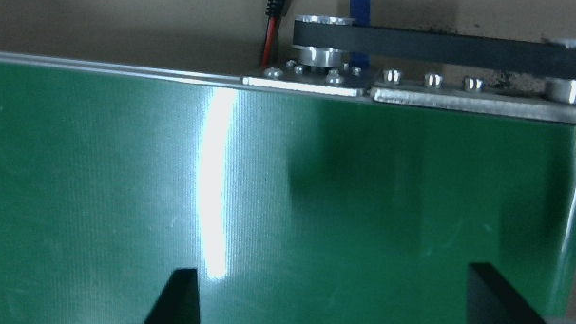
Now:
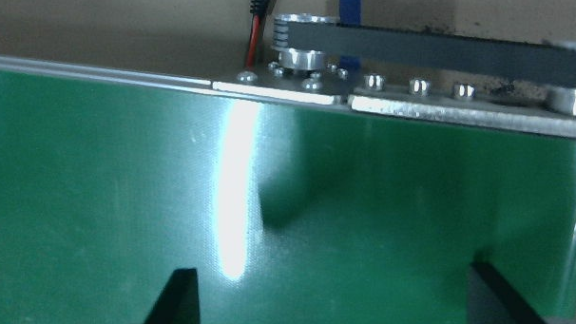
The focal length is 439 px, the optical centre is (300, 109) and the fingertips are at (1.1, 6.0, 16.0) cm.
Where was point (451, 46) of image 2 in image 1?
[461, 44]
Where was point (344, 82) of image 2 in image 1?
[359, 78]
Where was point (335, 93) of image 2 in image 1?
[356, 86]
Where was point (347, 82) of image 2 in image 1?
[362, 77]
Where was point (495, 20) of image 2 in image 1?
[493, 22]
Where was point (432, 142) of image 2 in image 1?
[445, 128]
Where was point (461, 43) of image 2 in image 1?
[469, 41]
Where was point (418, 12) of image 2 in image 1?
[423, 15]
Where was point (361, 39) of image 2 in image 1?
[379, 38]
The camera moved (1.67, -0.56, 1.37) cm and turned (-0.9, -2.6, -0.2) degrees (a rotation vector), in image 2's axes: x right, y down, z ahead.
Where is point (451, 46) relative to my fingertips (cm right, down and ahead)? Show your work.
Match in image 1: (461, 44)
Lens distortion: small
With the camera's turn undone = (461, 44) rotated by (0.9, 2.6, 0.2) degrees = (485, 36)
Disparity in x = 485 - 451 = 34 px
Pixels from centre = 485 - 300 = 185 px
Depth = (focal length * move right - pixels from centre * move ahead) / disparity = (439 * 1.67 - 185 * 1.37) / 34 = (733.13 - 253.45) / 34 = 479.68 / 34 = 14.1 cm
Right of the camera = (x - centre x) * depth / focal length = (451 - 300) * 14.1 / 439 = 4.8 cm
Down from the camera = (y - centre y) * depth / focal length = (46 - 109) * 14.1 / 439 = -2.0 cm
From the fingertips = (right, down, depth) - fingertips = (4.8, -2.0, 14.1) - (1.1, 6.0, 16.0) = (3.7, -8.0, -1.9) cm
Between the fingers? no
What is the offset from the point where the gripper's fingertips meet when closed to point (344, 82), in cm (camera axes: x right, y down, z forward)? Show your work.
Match in image 1: (359, 78)
Lens distortion: small
With the camera's turn undone = (359, 78) rotated by (0.9, 2.6, 0.2) degrees = (380, 71)
Disparity in x = 380 - 344 = 36 px
Pixels from centre = 380 - 300 = 80 px
Depth = (focal length * move right - pixels from centre * move ahead) / disparity = (439 * 1.67 - 80 * 1.37) / 36 = (733.13 - 109.6) / 36 = 623.53 / 36 = 17.3 cm
Right of the camera = (x - centre x) * depth / focal length = (344 - 300) * 17.3 / 439 = 1.7 cm
Down from the camera = (y - centre y) * depth / focal length = (82 - 109) * 17.3 / 439 = -1.1 cm
From the fingertips = (right, down, depth) - fingertips = (1.7, -1.1, 17.3) - (1.1, 6.0, 16.0) = (0.6, -7.1, 1.3) cm
Between the fingers? no
